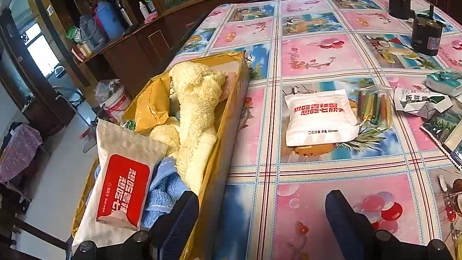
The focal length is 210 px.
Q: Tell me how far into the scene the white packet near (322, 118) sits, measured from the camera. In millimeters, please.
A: Maybe 216 mm.
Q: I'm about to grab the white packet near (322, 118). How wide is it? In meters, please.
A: I'd say 0.072 m.
